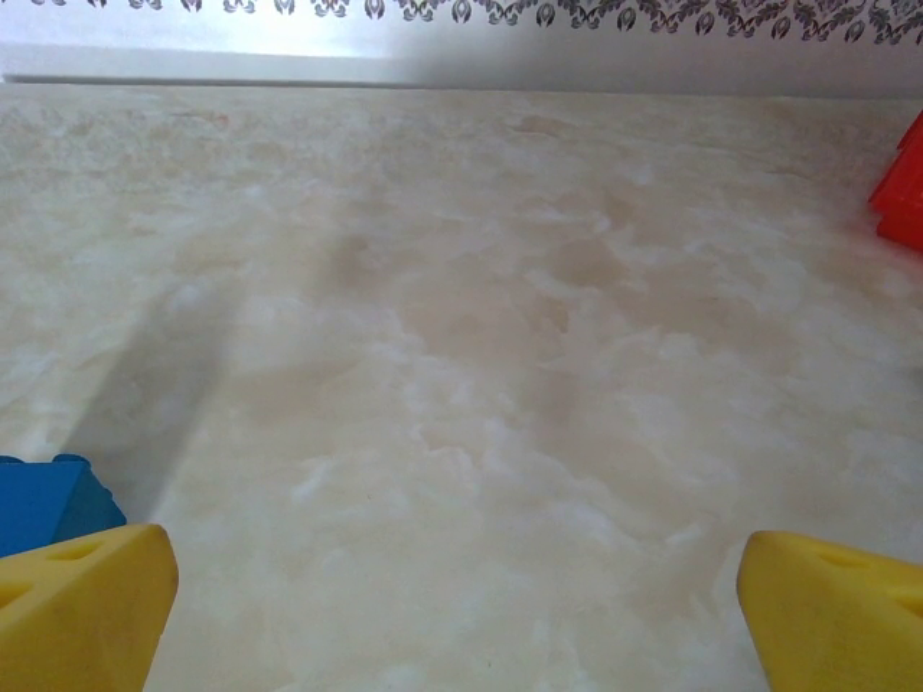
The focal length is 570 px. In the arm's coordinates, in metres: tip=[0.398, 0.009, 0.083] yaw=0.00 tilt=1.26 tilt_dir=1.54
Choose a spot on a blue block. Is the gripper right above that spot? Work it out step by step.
Blue block: pixel (52, 500)
Spot straight below the gripper: (430, 686)
Offset right in the picture ~ -0.095 m
Offset up in the picture ~ 0.028 m
Picture right, in the arm's axes = (cos(yaw), sin(yaw)) = (cos(0.00), sin(0.00)) = (1.000, 0.000)
Picture up, in the arm's axes = (-sin(yaw), cos(yaw)) = (0.000, 1.000)
Move = offset right * picture right + offset up * picture up = -0.095 * (1.000, 0.000) + 0.028 * (0.000, 1.000) = (-0.095, 0.028) m
Target = tip + move = (0.398, 0.009) + (-0.095, 0.028) = (0.303, 0.037) m
Distance to move = sqrt((-0.095)**2 + 0.028**2) = 0.099 m
Lined up (within 0.02 m)? 0.099 >= 0.02, so no
